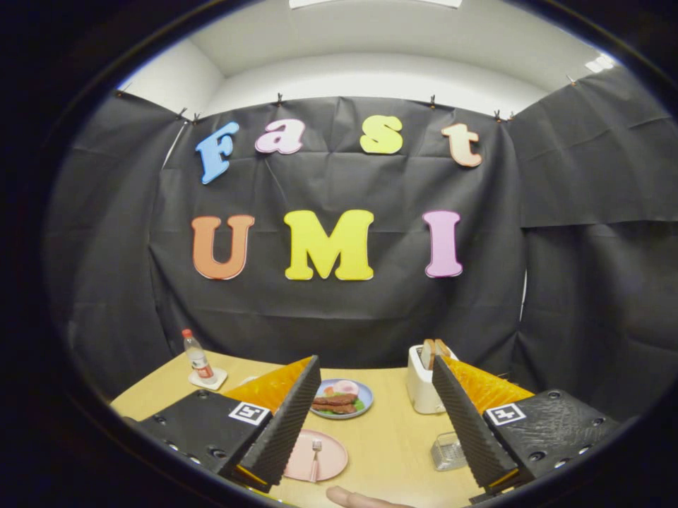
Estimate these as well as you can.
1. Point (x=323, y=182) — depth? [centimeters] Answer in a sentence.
That's 88.4 centimeters.
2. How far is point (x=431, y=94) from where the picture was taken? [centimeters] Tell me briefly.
86.8 centimeters from the camera.
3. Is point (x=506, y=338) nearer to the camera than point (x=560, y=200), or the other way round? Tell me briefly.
Point (x=560, y=200), by the look of it.
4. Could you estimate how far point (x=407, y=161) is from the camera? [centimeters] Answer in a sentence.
It's 87.7 centimeters away.
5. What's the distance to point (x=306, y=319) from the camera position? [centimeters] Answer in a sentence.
It's about 86.4 centimeters away.
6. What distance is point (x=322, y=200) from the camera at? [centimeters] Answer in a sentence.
I'd estimate 88.2 centimeters.
